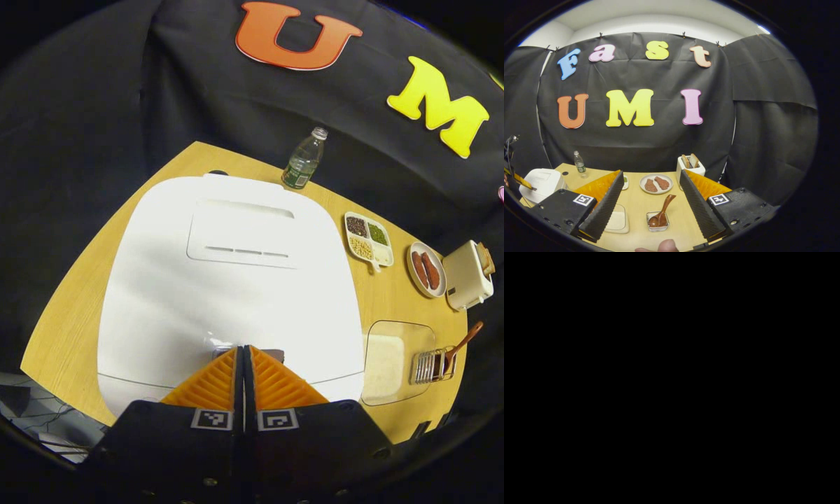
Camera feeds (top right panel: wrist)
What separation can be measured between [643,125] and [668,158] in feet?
1.18

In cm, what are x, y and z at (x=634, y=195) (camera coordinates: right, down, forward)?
(-17.8, 42.8, 46.8)

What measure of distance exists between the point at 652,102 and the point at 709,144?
1.988ft

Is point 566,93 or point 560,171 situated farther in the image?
point 566,93

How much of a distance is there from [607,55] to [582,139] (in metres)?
0.83

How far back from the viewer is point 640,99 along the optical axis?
78.5 centimetres

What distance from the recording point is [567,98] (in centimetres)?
57.4

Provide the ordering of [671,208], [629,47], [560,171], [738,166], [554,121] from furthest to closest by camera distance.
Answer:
[738,166], [629,47], [554,121], [560,171], [671,208]

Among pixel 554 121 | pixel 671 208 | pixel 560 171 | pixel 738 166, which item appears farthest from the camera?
pixel 738 166

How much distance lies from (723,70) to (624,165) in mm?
1356

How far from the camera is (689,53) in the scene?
0.85m

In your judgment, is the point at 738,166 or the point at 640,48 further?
the point at 738,166

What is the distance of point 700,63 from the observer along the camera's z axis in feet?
2.90

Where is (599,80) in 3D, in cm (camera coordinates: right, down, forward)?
(-54.2, -42.0, 66.9)

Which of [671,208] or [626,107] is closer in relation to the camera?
[671,208]

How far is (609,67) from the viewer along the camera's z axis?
684mm

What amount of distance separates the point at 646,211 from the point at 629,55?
121.0cm

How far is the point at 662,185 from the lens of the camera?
1.868 ft

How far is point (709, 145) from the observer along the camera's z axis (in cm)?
92.8

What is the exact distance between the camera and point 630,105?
76.7 cm

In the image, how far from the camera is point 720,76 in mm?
927

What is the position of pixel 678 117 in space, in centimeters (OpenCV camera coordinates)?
(5.0, -7.6, 84.5)

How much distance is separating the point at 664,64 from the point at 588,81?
643mm
